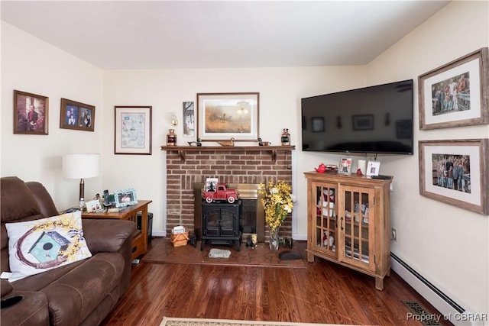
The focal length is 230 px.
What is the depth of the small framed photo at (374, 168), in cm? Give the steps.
Endpoints: (371, 160), (371, 176)
True size ≈ 16.3 cm
Size in the image = 176 - 160 = 16 px
Distance from the camera = focal length * true size / size in the image = 230 * 16.3 / 16 = 234.3 cm
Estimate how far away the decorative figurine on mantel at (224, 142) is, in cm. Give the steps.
Endpoints: (217, 142), (234, 141)
True size ≈ 24.3 cm
Size in the image = sqrt((234 - 217)^2 + (142 - 141)^2) = 17 px
Distance from the camera = focal length * true size / size in the image = 230 * 24.3 / 17 = 328.8 cm
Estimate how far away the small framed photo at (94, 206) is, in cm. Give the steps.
Endpoints: (85, 206), (102, 206)
True size ≈ 18.8 cm
Size in the image = 102 - 85 = 17 px
Distance from the camera = focal length * true size / size in the image = 230 * 18.8 / 17 = 254.4 cm
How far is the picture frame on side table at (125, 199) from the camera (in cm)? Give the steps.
Endpoints: (114, 197), (137, 197)
True size ≈ 27.6 cm
Size in the image = 137 - 114 = 23 px
Distance from the camera = focal length * true size / size in the image = 230 * 27.6 / 23 = 276.0 cm
